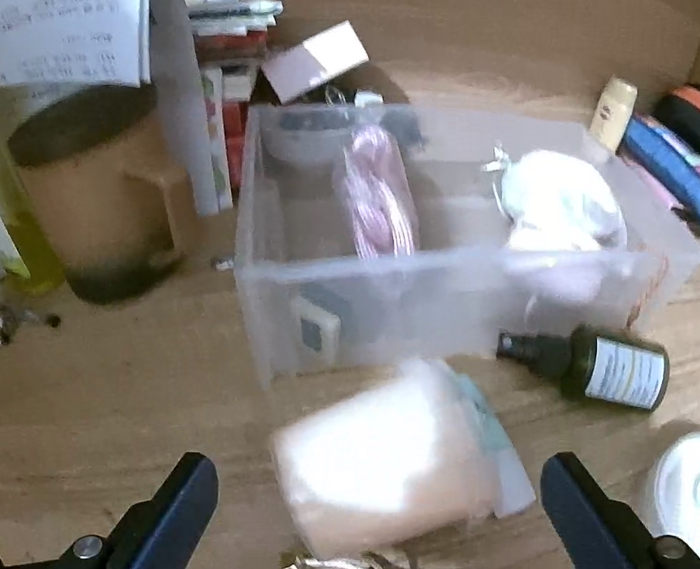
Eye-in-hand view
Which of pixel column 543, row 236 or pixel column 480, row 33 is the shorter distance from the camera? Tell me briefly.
Pixel column 543, row 236 is in front.
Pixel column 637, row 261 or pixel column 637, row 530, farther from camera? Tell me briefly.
Pixel column 637, row 261 is more distant.
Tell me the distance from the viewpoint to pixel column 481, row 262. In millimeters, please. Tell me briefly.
Its depth is about 166 mm.
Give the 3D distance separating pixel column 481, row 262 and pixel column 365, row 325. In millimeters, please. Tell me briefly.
Roughly 57 mm.
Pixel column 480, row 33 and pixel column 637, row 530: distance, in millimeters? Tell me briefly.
Roughly 407 mm.
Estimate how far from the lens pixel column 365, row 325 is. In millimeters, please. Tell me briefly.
About 187 mm.
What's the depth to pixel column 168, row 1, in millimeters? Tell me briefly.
Maybe 168 mm.
